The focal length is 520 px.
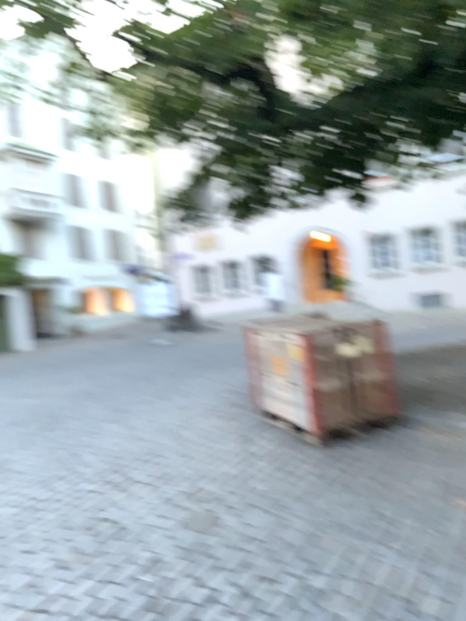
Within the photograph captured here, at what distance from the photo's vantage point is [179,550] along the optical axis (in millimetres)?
2834

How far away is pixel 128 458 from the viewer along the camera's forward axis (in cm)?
439

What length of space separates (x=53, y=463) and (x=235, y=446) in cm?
154

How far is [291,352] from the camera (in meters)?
4.61

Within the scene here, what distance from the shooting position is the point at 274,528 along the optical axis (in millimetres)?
2951

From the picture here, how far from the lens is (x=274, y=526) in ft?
9.78

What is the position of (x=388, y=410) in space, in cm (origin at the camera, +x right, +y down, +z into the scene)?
(131, 89, 437)

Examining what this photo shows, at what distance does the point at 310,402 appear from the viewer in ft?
14.7

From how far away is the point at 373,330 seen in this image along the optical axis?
4449 mm

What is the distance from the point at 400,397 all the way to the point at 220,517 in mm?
2019

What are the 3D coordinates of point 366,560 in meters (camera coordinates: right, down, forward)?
(0.65, 1.24, 2.52)

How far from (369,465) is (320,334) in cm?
123

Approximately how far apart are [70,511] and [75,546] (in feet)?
1.66

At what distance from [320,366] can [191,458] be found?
4.55 feet

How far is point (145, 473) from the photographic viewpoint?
4.06 m

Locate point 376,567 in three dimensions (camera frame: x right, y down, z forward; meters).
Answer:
(0.67, 1.24, 2.44)

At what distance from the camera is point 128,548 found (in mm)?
2930
